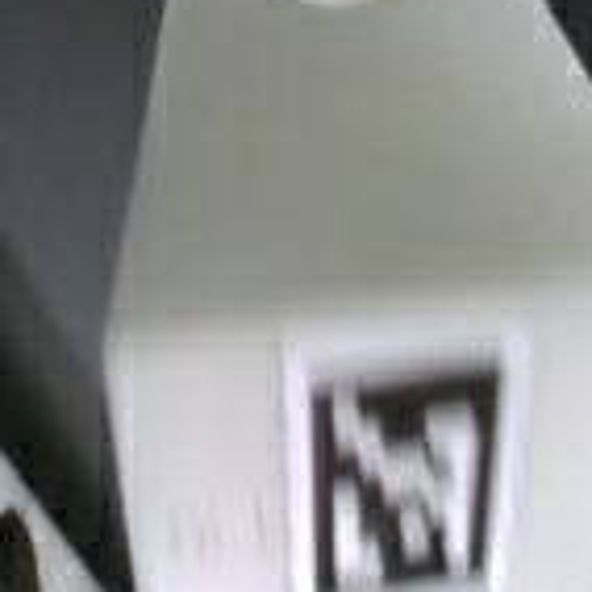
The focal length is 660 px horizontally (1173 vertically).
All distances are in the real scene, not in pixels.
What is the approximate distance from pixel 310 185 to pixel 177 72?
26 mm

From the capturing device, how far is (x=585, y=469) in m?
0.071

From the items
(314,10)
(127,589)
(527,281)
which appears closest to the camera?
(527,281)

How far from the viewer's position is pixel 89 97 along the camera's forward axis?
182 mm

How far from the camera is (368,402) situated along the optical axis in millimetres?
66

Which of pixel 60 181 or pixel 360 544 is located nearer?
pixel 360 544

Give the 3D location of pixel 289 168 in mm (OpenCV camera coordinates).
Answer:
(-1, -8, 75)

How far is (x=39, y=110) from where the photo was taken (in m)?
0.183

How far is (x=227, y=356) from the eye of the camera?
63mm

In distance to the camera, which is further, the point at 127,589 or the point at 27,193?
the point at 127,589

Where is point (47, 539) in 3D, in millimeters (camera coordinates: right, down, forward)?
(-81, 45, 225)

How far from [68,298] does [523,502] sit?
0.162m

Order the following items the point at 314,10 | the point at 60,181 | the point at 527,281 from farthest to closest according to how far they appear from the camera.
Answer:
the point at 60,181 → the point at 314,10 → the point at 527,281

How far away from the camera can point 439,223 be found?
0.222 ft

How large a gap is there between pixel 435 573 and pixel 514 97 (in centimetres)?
3.4

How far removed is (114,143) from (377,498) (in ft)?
0.445

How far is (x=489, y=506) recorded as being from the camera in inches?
2.83

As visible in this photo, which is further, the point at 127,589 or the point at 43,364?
the point at 127,589

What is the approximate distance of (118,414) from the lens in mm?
65

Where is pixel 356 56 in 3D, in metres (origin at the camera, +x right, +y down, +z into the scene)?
(0.008, -0.018, 0.088)

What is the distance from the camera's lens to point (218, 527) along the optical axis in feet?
0.230

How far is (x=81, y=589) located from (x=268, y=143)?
179 mm

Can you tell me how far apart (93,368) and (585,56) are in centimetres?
15.9
